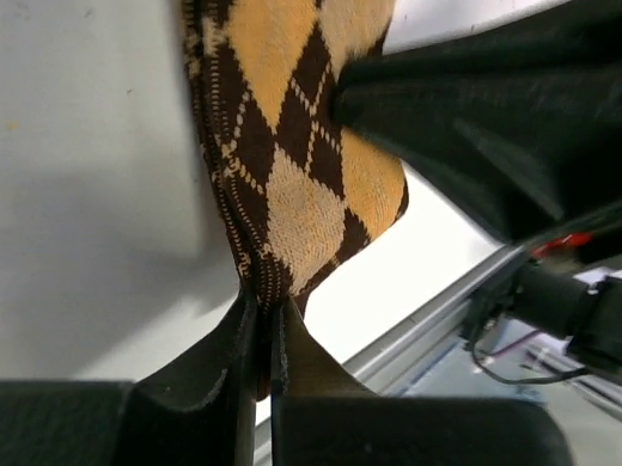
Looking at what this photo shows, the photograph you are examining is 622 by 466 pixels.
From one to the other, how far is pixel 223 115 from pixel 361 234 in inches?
2.70

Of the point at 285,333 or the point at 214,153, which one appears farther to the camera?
the point at 214,153

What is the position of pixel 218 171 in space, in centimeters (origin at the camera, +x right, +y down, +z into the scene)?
(-2.6, -1.7, 13.1)

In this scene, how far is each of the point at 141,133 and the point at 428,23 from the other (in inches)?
5.58

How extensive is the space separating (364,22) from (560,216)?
0.089 m

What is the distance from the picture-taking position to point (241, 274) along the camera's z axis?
138 mm

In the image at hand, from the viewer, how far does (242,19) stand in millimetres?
121

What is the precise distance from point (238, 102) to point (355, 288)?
14.5 cm

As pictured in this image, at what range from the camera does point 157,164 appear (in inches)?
5.16

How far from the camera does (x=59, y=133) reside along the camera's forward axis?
0.354ft

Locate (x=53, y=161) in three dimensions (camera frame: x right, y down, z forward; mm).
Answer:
(-62, -17, 109)

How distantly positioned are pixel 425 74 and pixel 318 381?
4.20 inches

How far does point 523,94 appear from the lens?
12.8 cm

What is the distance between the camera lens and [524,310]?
46.1 centimetres

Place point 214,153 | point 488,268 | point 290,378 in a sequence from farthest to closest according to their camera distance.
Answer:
point 488,268 > point 214,153 > point 290,378

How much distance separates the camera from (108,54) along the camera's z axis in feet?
0.360

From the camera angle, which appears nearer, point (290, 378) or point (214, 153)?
point (290, 378)

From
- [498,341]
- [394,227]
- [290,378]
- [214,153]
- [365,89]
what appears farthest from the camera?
[498,341]

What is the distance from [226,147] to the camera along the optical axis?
0.420 ft

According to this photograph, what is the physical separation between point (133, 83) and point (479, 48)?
9.8 cm

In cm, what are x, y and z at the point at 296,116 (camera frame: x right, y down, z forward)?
(-0.5, -3.6, 14.5)

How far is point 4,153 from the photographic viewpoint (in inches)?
3.96

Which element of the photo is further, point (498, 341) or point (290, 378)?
point (498, 341)
